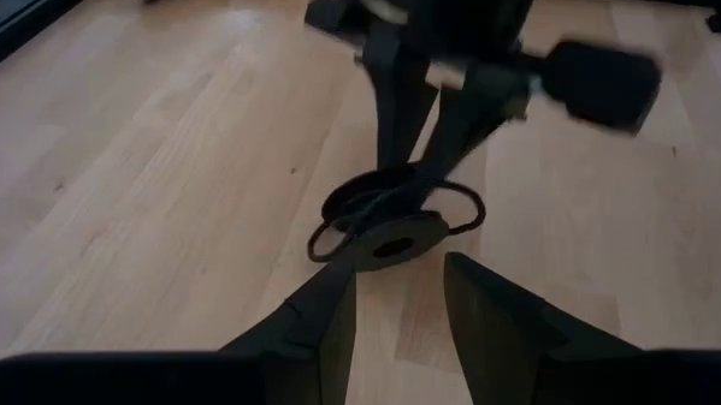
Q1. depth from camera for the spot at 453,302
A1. ~9.6 cm

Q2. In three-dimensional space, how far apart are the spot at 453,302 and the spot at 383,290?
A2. ~15.5 cm

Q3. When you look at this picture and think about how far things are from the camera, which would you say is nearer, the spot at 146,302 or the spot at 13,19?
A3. The spot at 146,302

